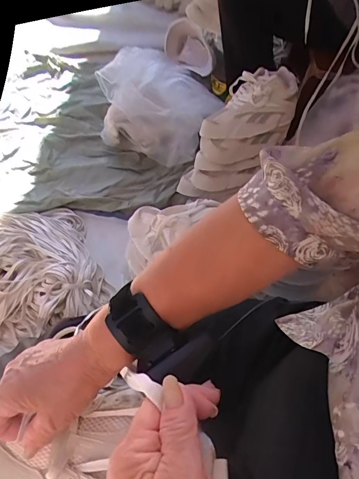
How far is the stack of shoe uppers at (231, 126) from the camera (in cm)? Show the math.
Edges: (290, 71), (189, 197)
Real size ~ 37.0 cm
Size in the image = sqrt((290 - 189)**2 + (197 - 71)**2) = 161 px
Focal length ~ 370 px
Depth = focal length * real size / size in the image = 370 * 37.0 / 161 = 85.0 cm
